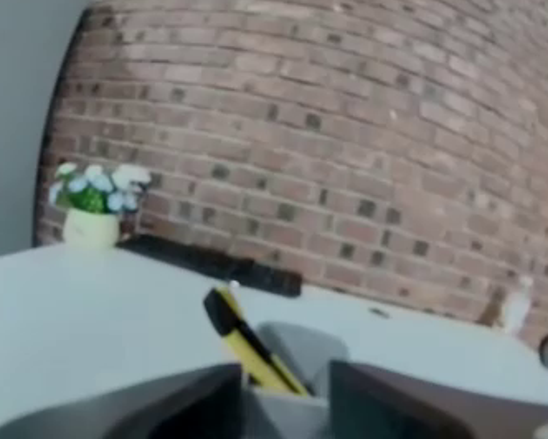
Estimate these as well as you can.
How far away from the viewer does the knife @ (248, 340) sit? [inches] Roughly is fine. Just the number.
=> 6
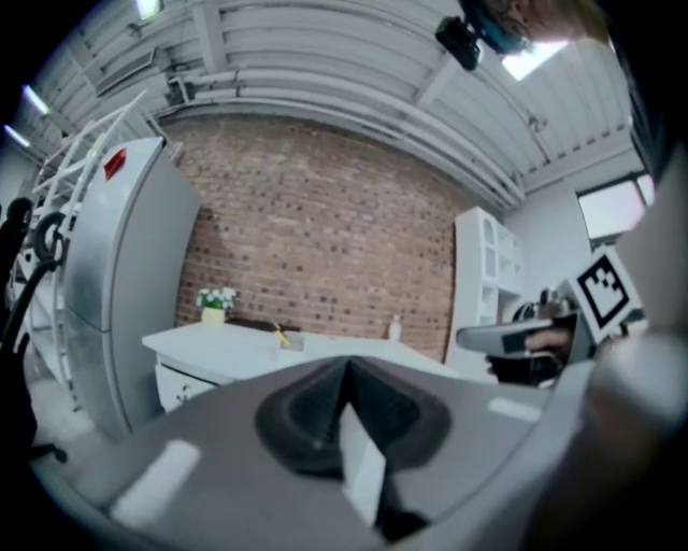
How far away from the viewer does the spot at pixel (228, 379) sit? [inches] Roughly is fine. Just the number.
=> 13
